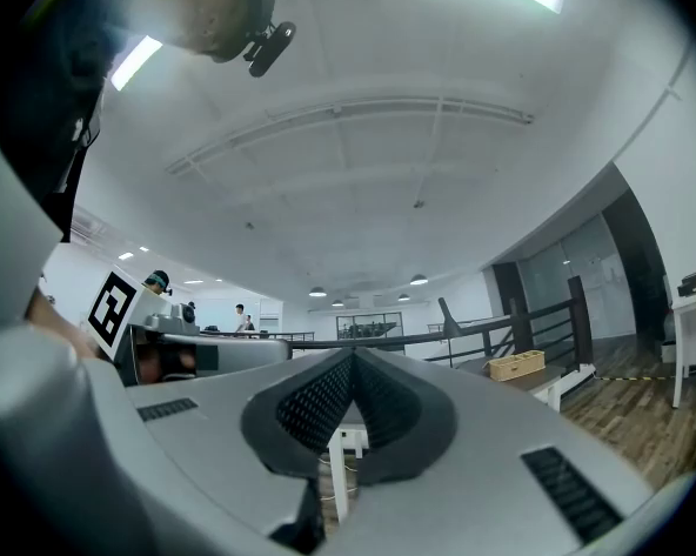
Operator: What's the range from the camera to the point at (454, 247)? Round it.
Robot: 4.58 m.
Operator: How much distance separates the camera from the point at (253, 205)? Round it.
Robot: 3.36 m.
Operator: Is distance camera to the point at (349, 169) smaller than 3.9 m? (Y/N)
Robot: Y.
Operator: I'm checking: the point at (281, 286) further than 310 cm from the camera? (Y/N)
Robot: Y.
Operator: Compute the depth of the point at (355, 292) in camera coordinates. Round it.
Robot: 7.78 m.
